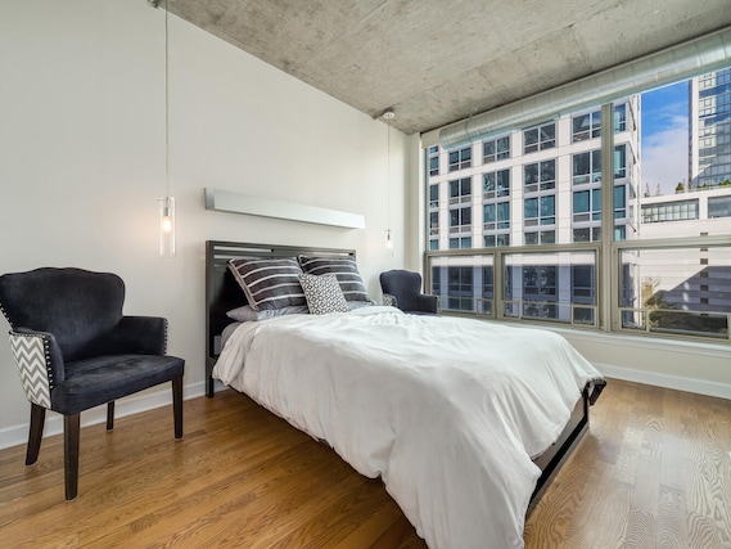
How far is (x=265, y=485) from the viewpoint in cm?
153

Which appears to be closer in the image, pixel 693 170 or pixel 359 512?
pixel 359 512

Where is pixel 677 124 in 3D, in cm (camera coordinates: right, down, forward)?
(282, -136, 314)

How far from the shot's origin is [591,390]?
2140 mm

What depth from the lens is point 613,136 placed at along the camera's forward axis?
3.44 m

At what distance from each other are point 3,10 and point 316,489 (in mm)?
3147

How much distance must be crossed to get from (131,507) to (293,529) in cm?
71

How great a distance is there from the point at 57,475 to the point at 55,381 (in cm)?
54

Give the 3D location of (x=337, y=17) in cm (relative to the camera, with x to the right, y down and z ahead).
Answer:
(-22, -197, 252)

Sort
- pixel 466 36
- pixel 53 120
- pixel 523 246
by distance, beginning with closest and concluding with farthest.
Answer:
pixel 53 120
pixel 466 36
pixel 523 246

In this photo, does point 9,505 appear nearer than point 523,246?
Yes

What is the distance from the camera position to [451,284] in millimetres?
4661

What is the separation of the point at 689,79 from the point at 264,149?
3742mm

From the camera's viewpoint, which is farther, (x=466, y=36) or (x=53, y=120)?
(x=466, y=36)

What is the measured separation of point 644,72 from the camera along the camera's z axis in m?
2.95

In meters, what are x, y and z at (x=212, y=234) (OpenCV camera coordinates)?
(-1.29, -0.33, 2.71)

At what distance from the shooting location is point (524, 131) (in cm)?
401

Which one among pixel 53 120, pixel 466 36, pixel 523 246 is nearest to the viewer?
pixel 53 120

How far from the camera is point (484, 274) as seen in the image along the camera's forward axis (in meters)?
4.32

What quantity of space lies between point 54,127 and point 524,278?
4446 millimetres

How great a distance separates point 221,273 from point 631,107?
4180 mm

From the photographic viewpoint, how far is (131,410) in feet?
7.35

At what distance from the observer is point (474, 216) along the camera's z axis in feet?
14.4
